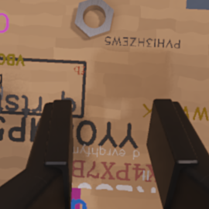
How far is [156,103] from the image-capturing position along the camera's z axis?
0.101 meters

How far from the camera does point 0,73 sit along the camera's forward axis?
216mm

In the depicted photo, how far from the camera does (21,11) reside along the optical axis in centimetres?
21.3

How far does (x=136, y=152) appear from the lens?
223 mm

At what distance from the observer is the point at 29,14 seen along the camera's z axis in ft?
0.698

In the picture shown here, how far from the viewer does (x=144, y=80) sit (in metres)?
0.219

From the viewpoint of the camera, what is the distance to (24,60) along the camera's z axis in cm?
21.5

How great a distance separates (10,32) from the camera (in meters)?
0.214
